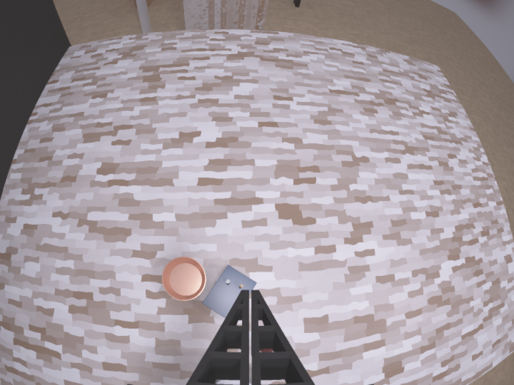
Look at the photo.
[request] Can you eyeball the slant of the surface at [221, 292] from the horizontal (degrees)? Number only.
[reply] 0
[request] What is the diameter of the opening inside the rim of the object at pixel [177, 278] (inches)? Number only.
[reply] 2.8
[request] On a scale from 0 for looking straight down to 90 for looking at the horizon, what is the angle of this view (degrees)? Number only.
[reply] 24
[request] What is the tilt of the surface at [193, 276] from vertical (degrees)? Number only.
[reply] 90
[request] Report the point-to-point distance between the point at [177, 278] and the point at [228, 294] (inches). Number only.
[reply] 3.7
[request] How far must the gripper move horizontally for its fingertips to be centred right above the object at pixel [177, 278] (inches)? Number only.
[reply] 3.6
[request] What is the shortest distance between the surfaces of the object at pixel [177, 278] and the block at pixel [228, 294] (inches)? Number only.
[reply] 0.4
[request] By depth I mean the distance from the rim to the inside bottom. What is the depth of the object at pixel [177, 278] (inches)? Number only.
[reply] 0.8
